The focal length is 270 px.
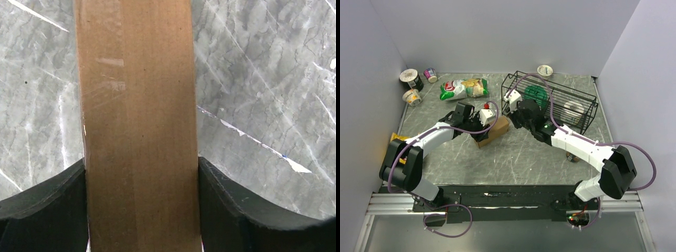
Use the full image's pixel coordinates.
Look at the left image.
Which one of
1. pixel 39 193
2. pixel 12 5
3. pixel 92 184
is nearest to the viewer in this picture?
pixel 39 193

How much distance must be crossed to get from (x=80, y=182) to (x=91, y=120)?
1.04 inches

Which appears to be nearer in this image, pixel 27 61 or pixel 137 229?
pixel 137 229

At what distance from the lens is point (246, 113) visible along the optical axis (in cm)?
22.1

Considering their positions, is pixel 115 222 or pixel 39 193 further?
pixel 115 222

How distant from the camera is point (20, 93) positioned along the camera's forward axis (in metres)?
0.212

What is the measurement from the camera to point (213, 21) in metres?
0.216

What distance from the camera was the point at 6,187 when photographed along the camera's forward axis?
0.215 m

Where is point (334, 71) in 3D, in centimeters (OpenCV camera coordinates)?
(13.5, -4.4, 22.3)

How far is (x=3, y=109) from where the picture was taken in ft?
0.695

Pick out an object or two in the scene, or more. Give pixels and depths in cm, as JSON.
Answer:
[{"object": "express box", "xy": [134, 101], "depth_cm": 12.0}]

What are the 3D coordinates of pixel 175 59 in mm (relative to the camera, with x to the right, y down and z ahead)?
(4, -30, 125)

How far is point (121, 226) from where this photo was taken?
11.9cm

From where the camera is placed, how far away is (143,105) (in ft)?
0.397

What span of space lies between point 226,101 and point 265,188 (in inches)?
3.10

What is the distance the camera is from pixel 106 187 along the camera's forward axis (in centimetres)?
11.7

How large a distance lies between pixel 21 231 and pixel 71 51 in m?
0.177

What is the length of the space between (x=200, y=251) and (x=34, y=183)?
0.153 m
